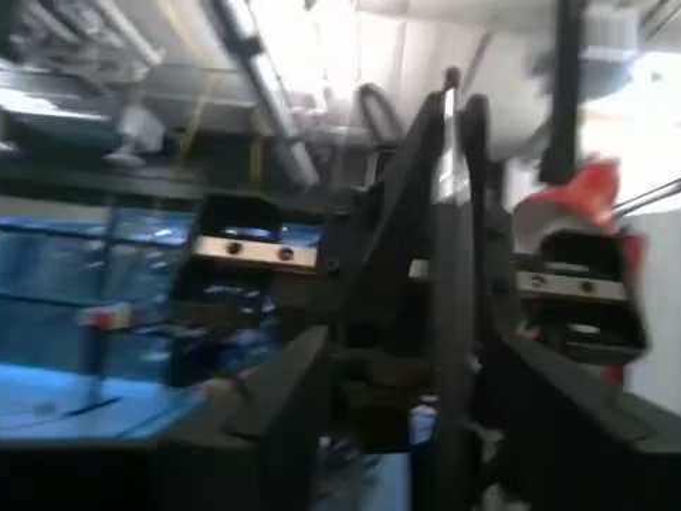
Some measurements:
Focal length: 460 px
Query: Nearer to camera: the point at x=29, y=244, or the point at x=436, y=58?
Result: the point at x=436, y=58
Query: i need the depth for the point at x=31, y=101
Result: 4.37 m
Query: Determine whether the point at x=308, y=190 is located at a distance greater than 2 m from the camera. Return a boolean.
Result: true
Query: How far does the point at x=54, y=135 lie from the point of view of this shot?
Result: 4.92 m
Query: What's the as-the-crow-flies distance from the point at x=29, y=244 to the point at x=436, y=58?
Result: 4.40 m
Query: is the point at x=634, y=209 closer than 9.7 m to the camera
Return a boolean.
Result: true
